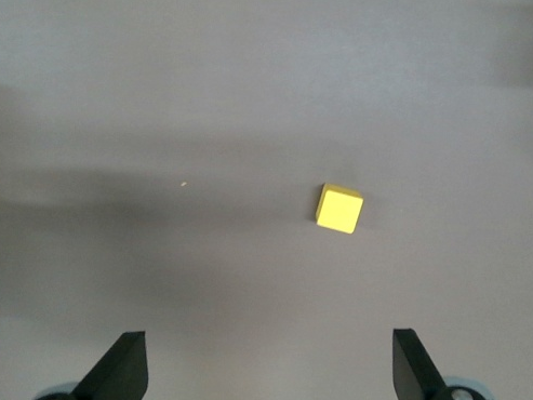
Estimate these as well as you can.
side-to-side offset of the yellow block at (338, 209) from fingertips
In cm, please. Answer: The sideways correction needed to align the end effector with the yellow block at (338, 209) is 6.8 cm right.
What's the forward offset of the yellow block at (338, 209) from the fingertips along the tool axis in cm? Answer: To be level with the yellow block at (338, 209), the gripper must still advance 38.5 cm.
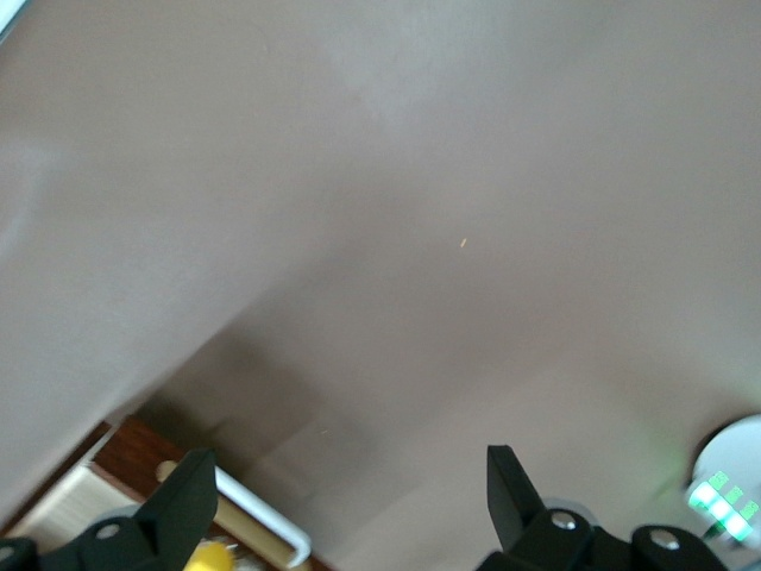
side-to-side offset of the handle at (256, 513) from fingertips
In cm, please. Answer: The sideways correction needed to align the end effector with the handle at (256, 513) is 12.0 cm left.
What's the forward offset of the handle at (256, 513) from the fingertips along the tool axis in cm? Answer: To be level with the handle at (256, 513), the gripper must still advance 29.5 cm.
